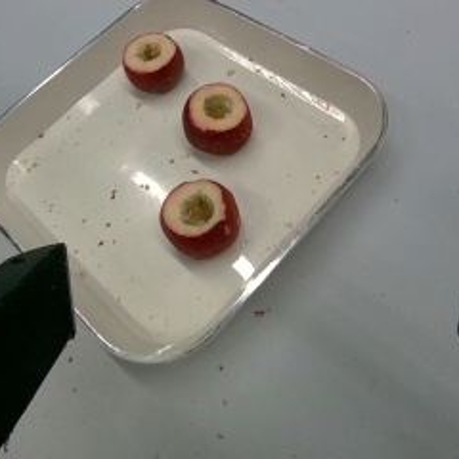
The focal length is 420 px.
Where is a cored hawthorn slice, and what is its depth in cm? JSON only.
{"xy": [201, 220], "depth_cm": 16.1}
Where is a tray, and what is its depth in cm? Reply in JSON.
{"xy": [79, 159], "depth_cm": 20.2}
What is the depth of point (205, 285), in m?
0.166
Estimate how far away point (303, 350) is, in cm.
15.3
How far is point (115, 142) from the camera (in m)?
0.203
